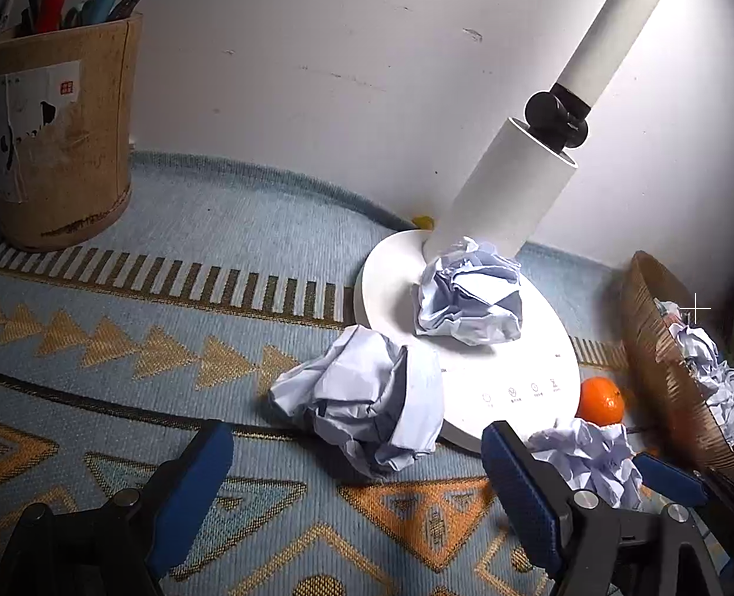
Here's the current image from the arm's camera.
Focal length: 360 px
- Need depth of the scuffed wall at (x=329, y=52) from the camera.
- 177 mm.
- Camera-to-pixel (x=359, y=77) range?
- 191 mm.
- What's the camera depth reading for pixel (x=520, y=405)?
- 168 mm.
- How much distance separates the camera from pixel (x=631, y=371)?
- 271 mm.
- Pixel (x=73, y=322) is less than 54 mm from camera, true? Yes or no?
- No.
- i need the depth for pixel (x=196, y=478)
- 79 mm.
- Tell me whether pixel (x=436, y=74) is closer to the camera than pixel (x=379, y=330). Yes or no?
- No.
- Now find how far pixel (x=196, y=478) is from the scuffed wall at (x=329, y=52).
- 218 mm.
